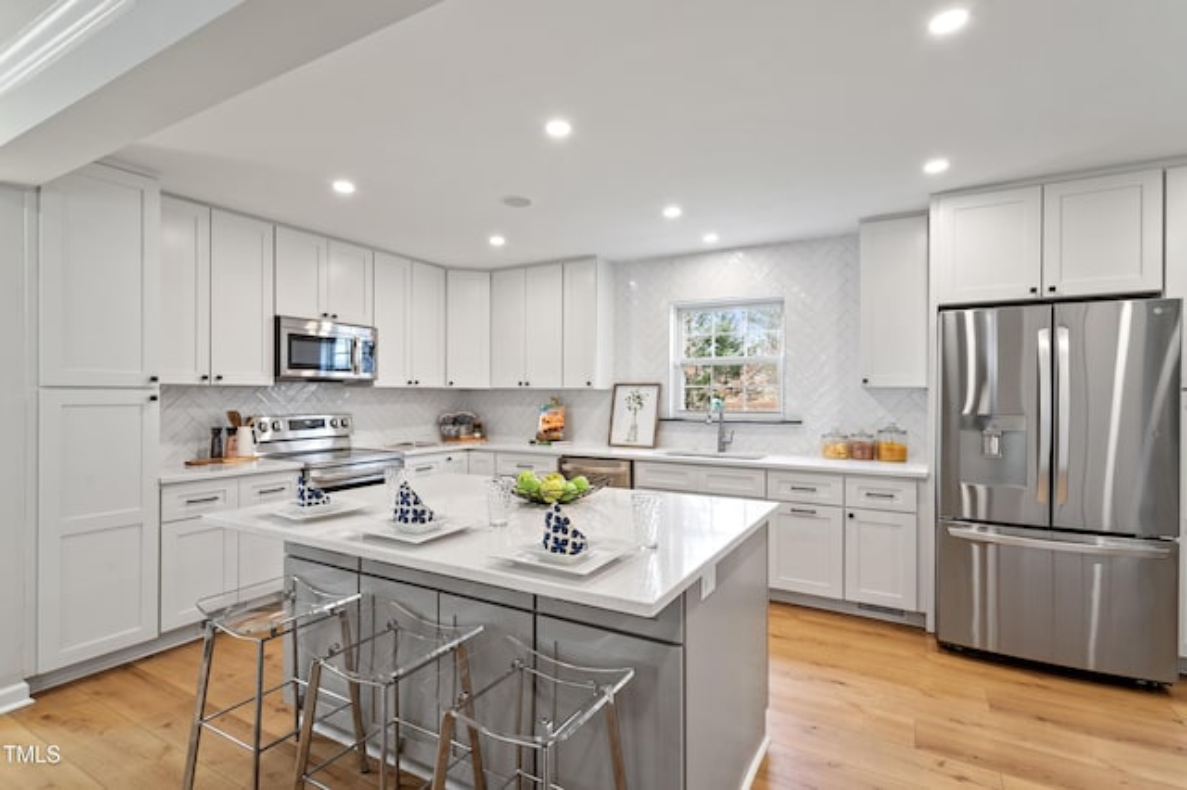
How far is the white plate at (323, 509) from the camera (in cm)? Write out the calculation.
Edge pixels: (271, 511), (364, 510)
Physical size ≈ 34.0 cm
Size in pixels = √((364 - 271)² + (511 - 510)²) = 93 px
Focal length ≈ 590 px
Distance = focal length × physical size / size in pixels = 590 × 34.0 / 93 = 215.7 cm
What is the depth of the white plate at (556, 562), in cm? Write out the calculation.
Edge pixels: (498, 557), (629, 553)
Physical size ≈ 34.8 cm
Size in pixels = √((629 - 498)² + (557 - 553)²) = 131 px
Distance = focal length × physical size / size in pixels = 590 × 34.8 / 131 = 156.7 cm
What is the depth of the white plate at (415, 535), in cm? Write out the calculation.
Edge pixels: (360, 532), (468, 529)
Physical size ≈ 34.4 cm
Size in pixels = √((468 - 360)² + (532 - 529)²) = 108 px
Distance = focal length × physical size / size in pixels = 590 × 34.4 / 108 = 187.9 cm
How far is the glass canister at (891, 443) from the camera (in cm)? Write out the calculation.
Edge pixels: (892, 423), (892, 462)
Physical size ≈ 26.6 cm
Size in pixels = 462 - 423 = 39 px
Distance = focal length × physical size / size in pixels = 590 × 26.6 / 39 = 402.4 cm
